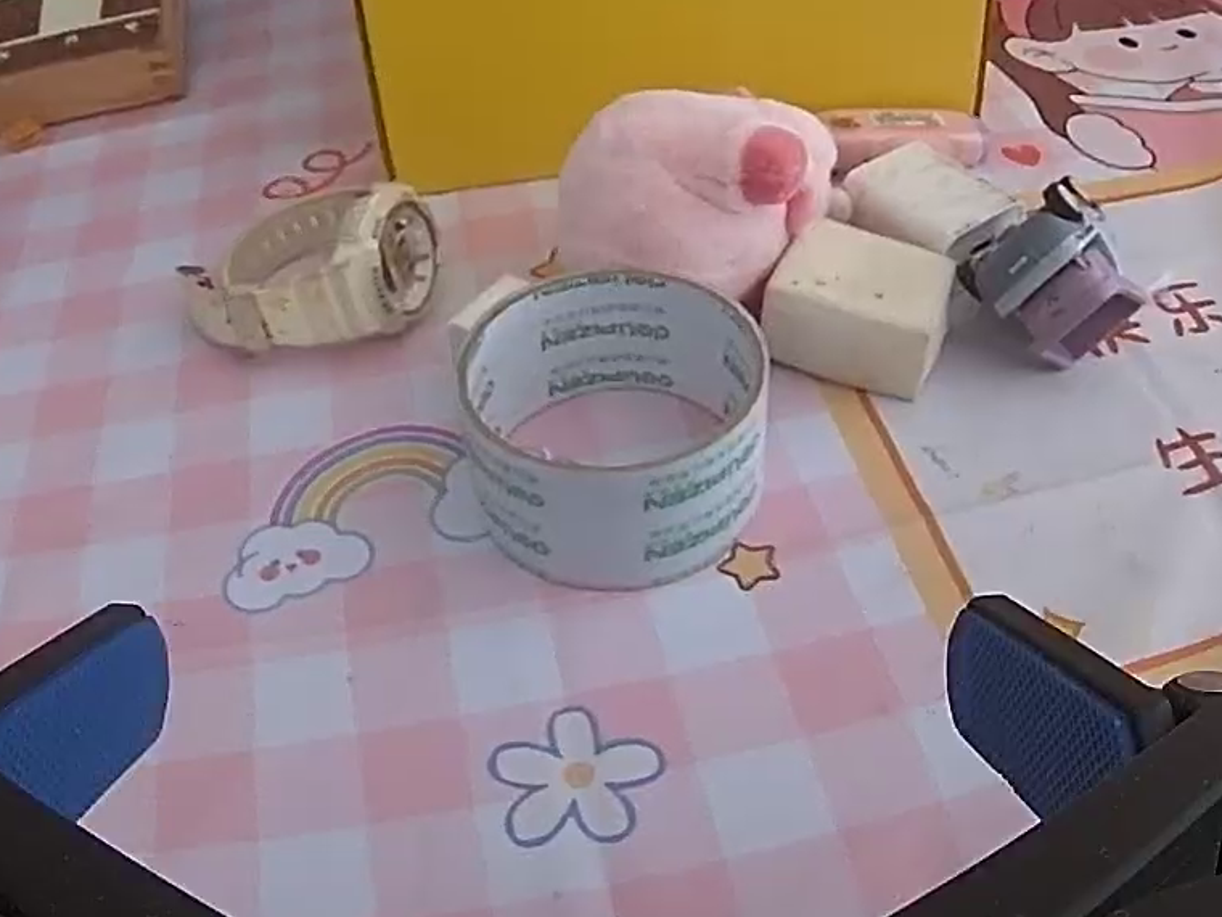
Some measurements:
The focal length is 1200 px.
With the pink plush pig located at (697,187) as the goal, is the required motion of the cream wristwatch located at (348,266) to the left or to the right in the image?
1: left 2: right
2

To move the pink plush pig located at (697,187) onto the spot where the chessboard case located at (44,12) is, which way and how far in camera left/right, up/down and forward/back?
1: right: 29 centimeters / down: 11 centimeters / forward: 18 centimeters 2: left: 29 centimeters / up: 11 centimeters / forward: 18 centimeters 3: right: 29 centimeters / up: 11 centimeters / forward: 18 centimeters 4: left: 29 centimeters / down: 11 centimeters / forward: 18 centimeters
2

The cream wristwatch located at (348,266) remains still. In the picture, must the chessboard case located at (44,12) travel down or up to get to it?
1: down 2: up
1

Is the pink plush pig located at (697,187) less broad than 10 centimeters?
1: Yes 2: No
1

